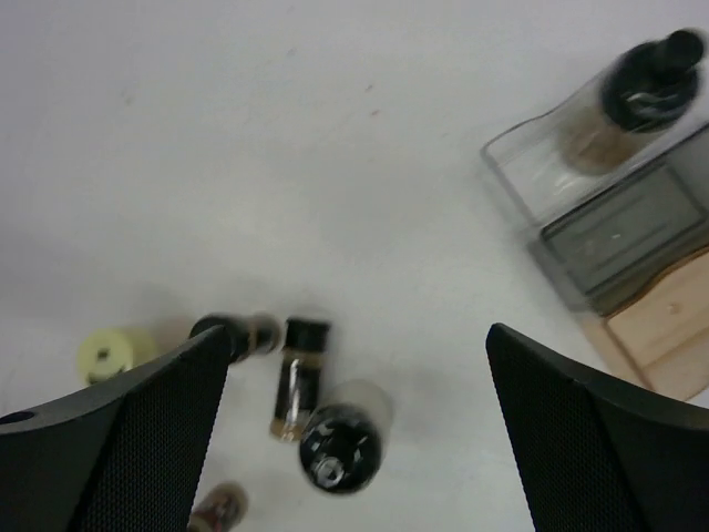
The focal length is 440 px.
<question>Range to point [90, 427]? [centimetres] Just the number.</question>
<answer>7.5</answer>
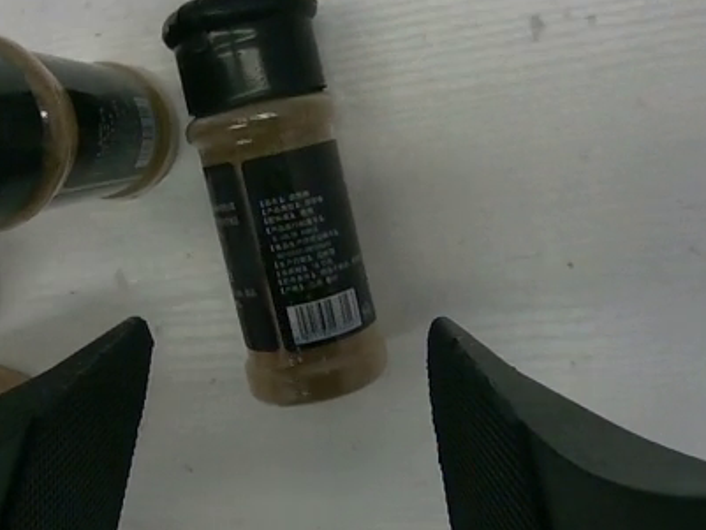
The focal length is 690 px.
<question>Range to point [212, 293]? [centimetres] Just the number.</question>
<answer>20.9</answer>
